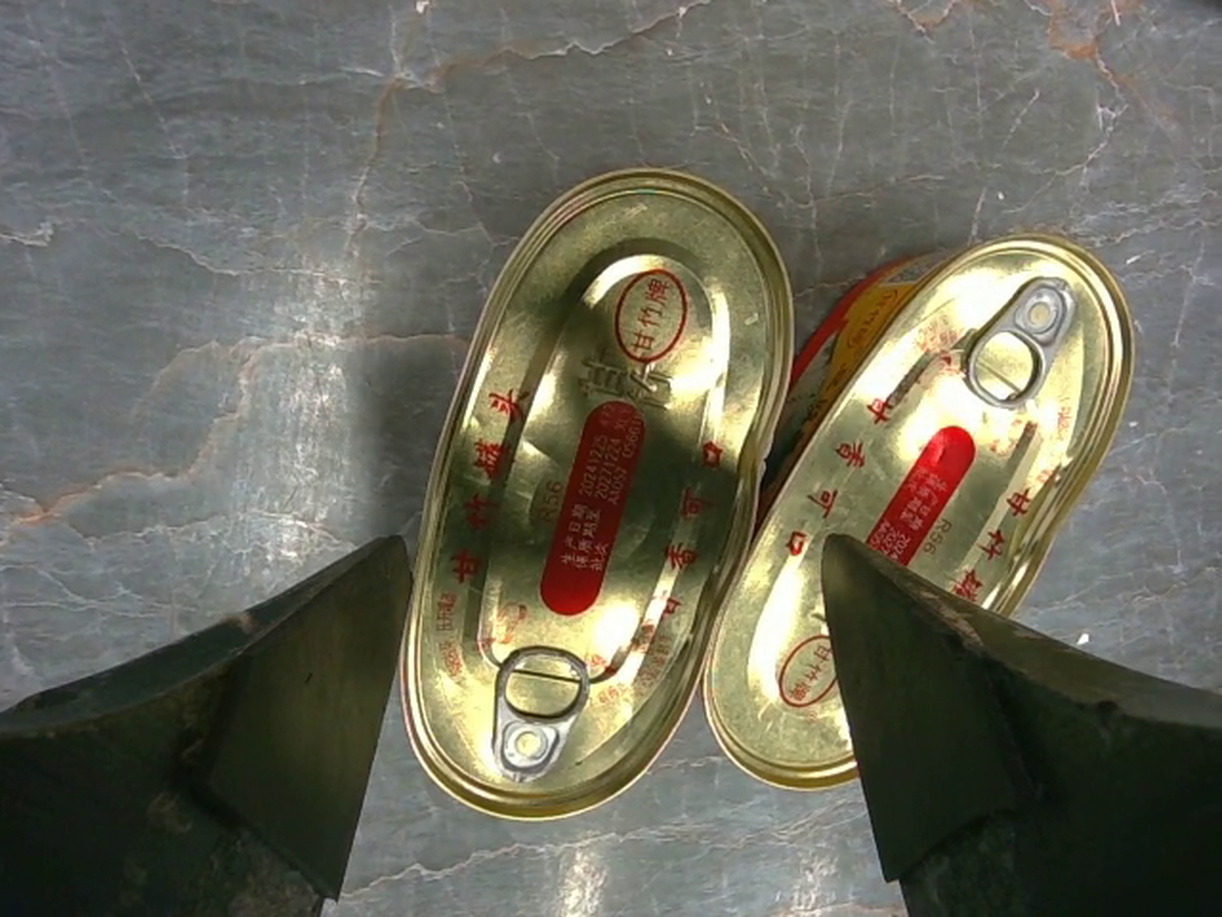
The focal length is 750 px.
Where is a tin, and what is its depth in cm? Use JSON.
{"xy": [587, 520], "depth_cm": 16.5}
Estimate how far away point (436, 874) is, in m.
0.219
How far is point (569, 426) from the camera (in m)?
0.159
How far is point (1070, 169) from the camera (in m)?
0.214
